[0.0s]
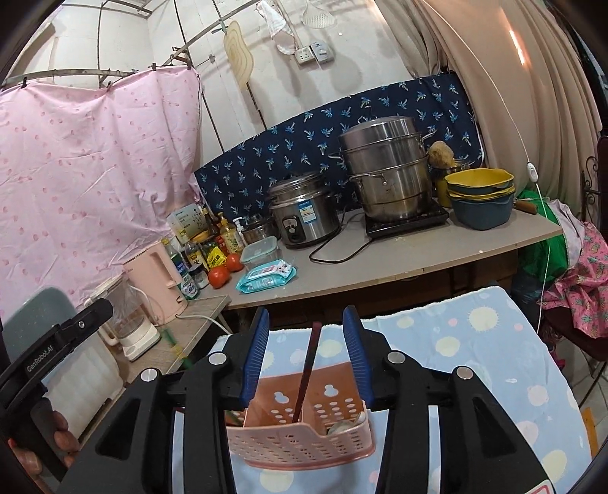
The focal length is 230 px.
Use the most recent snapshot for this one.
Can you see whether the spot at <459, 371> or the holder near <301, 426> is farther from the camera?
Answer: the holder near <301, 426>
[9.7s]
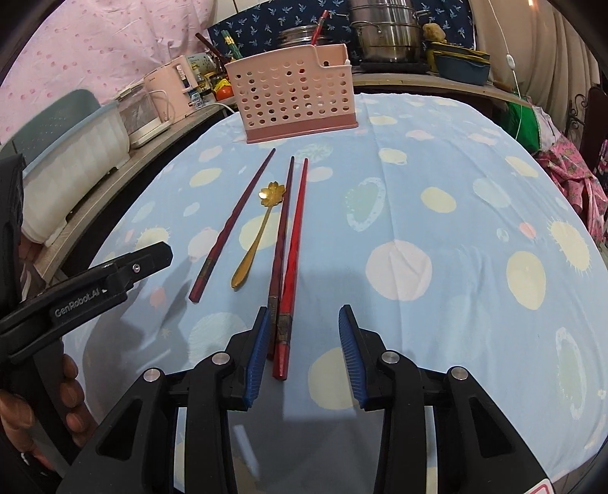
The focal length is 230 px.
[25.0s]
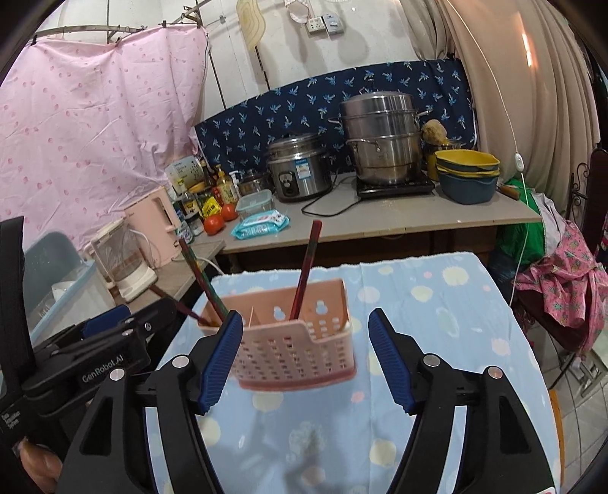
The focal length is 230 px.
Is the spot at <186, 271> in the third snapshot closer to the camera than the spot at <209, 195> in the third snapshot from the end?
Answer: yes
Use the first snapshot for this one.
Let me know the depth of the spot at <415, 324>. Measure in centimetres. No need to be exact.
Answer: about 40 centimeters
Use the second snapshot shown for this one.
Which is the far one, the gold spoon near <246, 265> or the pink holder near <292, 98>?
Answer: the pink holder
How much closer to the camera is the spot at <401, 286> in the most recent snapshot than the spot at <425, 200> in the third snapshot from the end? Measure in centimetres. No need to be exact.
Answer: 24 centimeters
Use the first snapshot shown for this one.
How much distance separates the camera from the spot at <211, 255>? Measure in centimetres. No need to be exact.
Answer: about 100 centimeters
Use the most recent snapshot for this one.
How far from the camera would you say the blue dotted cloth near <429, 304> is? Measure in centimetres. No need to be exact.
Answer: about 38 centimeters
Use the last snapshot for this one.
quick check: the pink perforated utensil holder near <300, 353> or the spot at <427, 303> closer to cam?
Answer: the pink perforated utensil holder near <300, 353>
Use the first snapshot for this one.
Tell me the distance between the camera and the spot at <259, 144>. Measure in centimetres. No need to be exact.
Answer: about 103 centimeters
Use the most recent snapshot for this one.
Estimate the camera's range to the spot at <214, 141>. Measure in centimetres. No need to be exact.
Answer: about 114 centimeters
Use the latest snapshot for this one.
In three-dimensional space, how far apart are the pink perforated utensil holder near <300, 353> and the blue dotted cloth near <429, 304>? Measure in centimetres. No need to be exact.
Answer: about 26 centimeters
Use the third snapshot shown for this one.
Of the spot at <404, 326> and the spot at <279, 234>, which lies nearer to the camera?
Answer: the spot at <404, 326>
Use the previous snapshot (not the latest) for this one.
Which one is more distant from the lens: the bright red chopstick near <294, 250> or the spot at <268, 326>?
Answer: the bright red chopstick near <294, 250>
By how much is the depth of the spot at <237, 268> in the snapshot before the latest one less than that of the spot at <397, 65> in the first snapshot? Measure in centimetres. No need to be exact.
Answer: 63 centimeters
